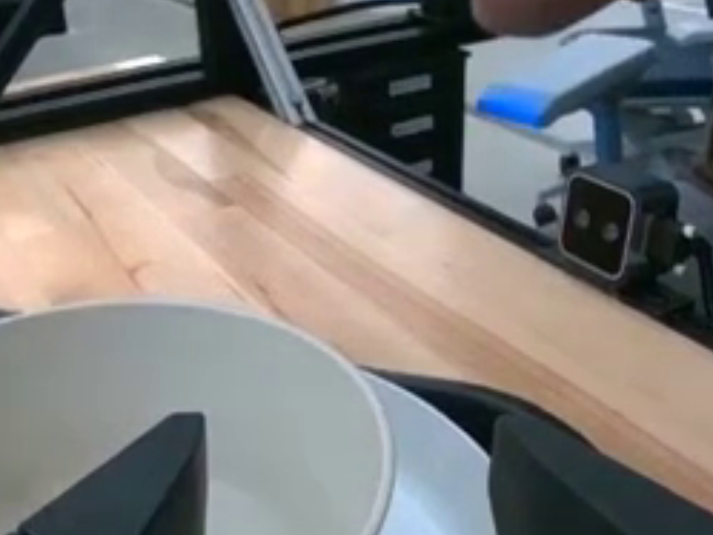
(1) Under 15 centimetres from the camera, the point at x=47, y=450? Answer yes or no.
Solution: no
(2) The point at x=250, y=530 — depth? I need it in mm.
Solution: ~303 millimetres
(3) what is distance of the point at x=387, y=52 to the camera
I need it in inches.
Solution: ~32.6 inches
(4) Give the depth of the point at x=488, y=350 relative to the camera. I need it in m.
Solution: ~0.419 metres
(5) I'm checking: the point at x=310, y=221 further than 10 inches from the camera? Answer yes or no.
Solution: yes
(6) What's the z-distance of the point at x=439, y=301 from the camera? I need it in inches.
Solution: ~18.0 inches
